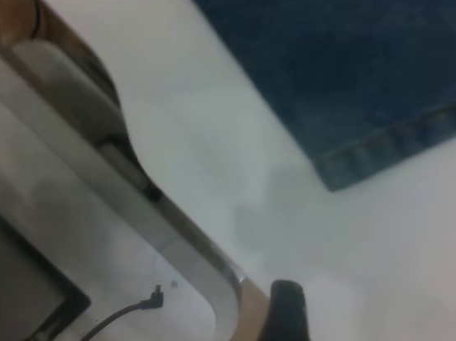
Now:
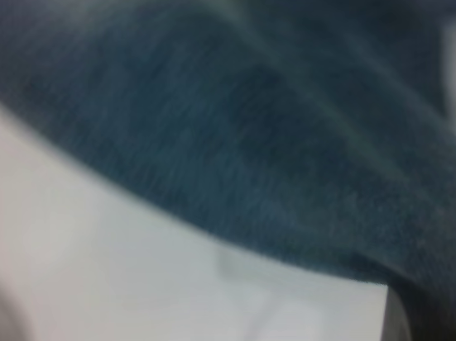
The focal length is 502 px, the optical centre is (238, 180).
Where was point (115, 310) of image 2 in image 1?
[222, 97]
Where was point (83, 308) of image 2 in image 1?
[185, 94]
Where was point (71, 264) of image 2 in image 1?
[173, 38]
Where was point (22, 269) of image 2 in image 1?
[116, 44]
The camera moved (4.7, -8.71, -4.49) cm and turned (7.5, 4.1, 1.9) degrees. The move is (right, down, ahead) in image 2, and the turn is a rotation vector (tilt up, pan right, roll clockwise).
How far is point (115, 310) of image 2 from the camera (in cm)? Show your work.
In image 1: (222, 97)
Lens distortion: small
Without the rotation = (222, 97) rotated by (-7.5, -4.1, -1.9) degrees = (185, 164)
Parallax in y = 164 − 310 = -146 px
Pixels from centre = 164 − 180 = -16 px
Depth = (focal length × move down − pixels from centre × move ahead) ÷ parallax = (502 × (-8.71) − (-16) × (-4.49)) ÷ (-146) = (-4372.42 − 71.84) ÷ (-146) = -4444.26 ÷ (-146) = 30.4 cm
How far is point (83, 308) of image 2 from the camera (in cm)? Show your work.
In image 1: (185, 94)
Lens distortion: small
Without the rotation = (185, 94) rotated by (-7.5, -4.1, -1.9) degrees = (148, 162)
Parallax in y = 162 − 308 = -146 px
Pixels from centre = 162 − 180 = -18 px
Depth = (focal length × move down − pixels from centre × move ahead) ÷ parallax = (502 × (-8.71) − (-18) × (-4.49)) ÷ (-146) = (-4372.42 − 80.82) ÷ (-146) = -4453.24 ÷ (-146) = 30.5 cm
